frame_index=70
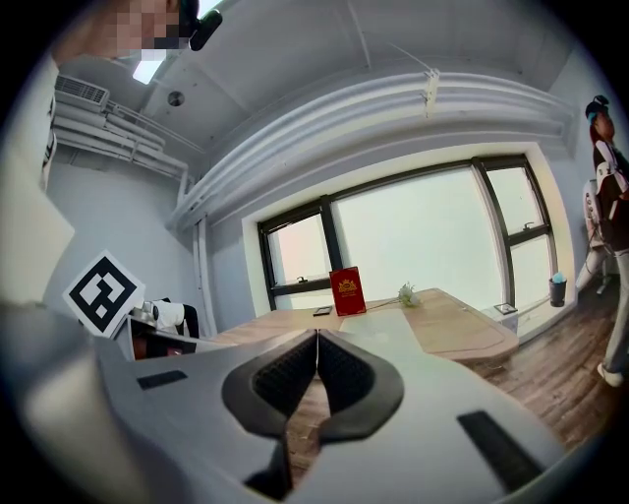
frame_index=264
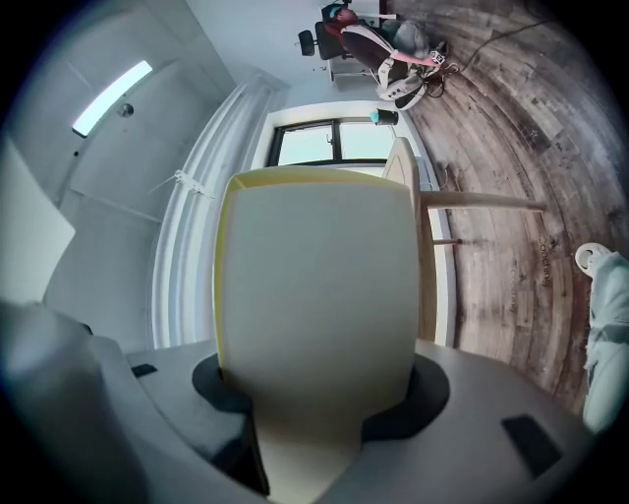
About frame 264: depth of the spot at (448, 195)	30 cm
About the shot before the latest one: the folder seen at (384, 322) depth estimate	46 cm
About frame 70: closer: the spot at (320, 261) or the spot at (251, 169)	the spot at (251, 169)
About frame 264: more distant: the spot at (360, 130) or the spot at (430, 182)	the spot at (360, 130)
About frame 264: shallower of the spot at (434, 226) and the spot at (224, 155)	the spot at (434, 226)
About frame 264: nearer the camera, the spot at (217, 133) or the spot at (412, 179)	the spot at (412, 179)
